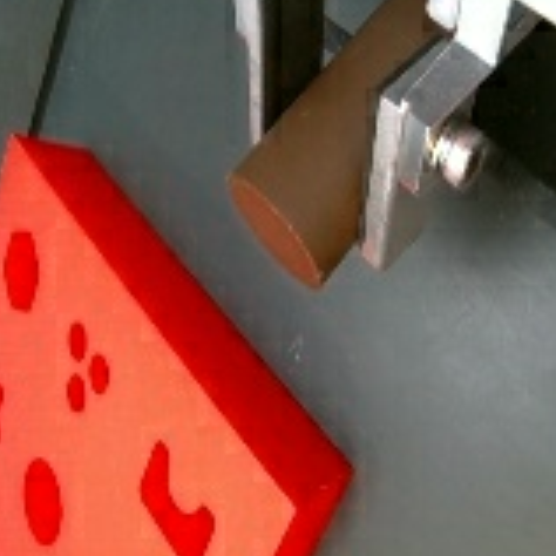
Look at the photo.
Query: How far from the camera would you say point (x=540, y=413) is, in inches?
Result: 8.0 inches
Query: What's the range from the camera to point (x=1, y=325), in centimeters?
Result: 32.2 centimeters
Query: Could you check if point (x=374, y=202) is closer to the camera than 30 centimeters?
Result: yes
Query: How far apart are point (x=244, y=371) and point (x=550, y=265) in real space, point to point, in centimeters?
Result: 13.7 centimeters
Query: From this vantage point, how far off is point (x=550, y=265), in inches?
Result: 7.9 inches
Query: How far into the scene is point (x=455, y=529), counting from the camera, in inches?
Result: 8.8 inches
